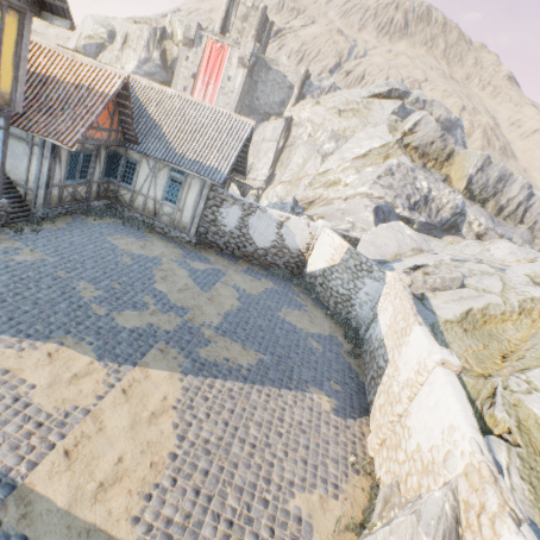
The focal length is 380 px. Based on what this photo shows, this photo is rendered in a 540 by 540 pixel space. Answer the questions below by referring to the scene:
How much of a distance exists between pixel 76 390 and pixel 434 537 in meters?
7.07

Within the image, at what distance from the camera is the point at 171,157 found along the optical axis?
58.6 ft

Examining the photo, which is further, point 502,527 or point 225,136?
point 225,136

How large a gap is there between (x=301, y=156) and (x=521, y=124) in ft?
215

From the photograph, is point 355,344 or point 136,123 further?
point 136,123

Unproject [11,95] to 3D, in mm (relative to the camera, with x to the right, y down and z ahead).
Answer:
(-8405, -5646, 11862)

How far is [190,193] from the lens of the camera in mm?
18406

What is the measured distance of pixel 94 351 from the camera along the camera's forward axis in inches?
363

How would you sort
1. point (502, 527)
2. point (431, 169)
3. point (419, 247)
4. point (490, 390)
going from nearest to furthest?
point (502, 527) < point (490, 390) < point (419, 247) < point (431, 169)

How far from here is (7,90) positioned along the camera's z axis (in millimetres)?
11669

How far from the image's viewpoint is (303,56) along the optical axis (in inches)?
3201

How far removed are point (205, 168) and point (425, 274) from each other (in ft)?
35.7

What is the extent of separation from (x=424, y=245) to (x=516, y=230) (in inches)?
724

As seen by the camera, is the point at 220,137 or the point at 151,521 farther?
the point at 220,137

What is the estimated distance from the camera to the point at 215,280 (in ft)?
53.2

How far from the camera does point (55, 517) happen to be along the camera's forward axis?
18.1 feet

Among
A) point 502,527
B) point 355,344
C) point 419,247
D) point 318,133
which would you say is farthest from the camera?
point 318,133

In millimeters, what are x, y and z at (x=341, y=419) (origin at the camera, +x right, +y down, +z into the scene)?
(1978, 4198, 10755)

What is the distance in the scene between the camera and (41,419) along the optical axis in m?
6.92

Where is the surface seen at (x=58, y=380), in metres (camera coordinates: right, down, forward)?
(-4.67, 2.42, 7.94)

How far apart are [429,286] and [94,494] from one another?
14.8 m

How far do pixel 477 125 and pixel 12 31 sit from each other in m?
76.0

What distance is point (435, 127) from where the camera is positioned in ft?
119
